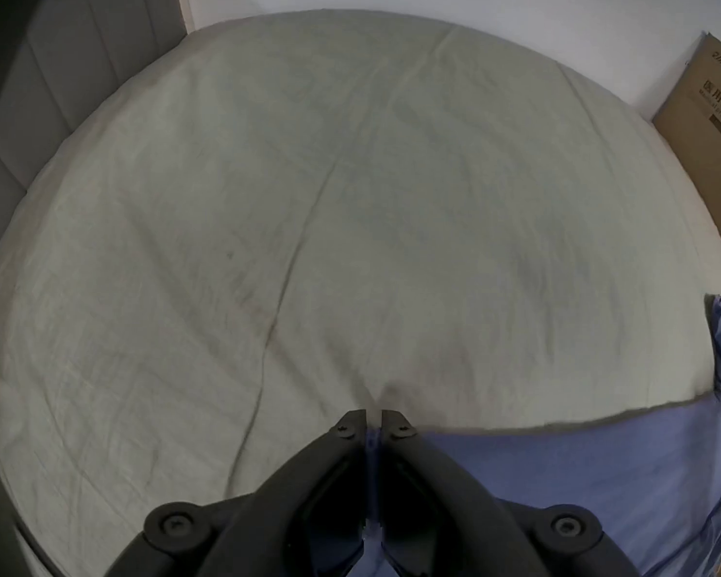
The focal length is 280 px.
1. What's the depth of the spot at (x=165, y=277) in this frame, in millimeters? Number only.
140
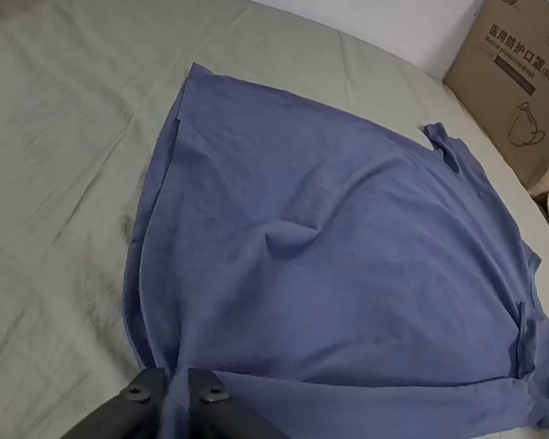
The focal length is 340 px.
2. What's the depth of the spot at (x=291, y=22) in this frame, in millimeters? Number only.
848
